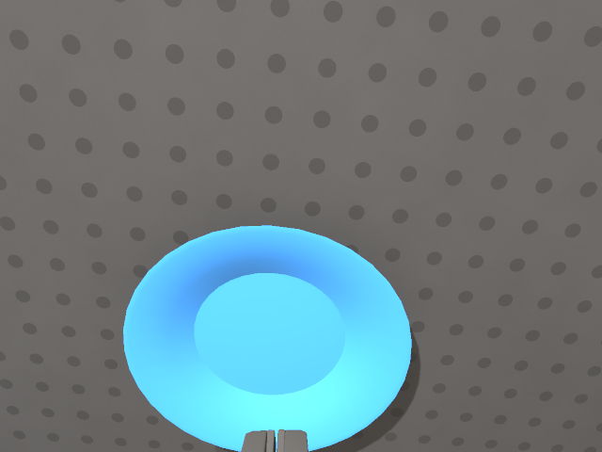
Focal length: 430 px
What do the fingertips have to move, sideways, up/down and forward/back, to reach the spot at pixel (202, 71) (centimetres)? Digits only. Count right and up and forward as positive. (-3.5, 7.7, 11.3)
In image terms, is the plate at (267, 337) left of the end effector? yep
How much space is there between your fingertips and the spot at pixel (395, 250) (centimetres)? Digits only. 12.3
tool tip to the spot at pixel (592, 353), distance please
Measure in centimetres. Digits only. 21.2
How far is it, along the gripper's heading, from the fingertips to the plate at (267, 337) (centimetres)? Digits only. 10.6
